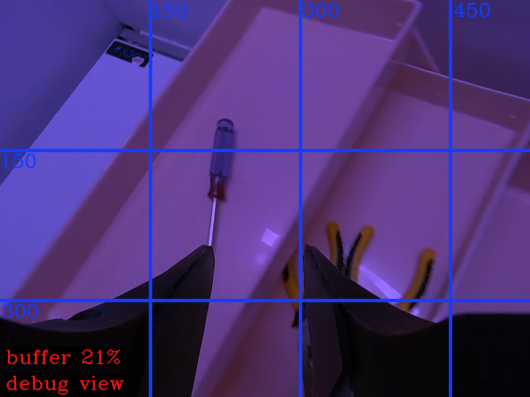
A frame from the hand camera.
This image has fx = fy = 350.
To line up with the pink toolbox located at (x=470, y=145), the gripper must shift right.
